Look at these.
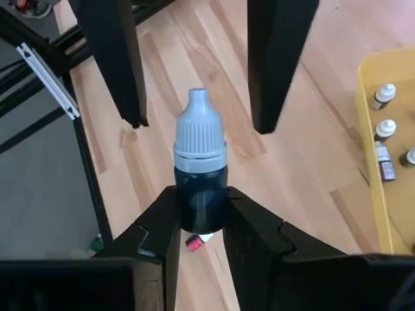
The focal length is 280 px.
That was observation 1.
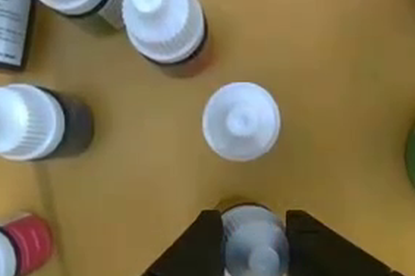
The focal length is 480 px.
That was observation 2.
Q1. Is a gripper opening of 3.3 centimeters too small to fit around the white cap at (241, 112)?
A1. Nope.

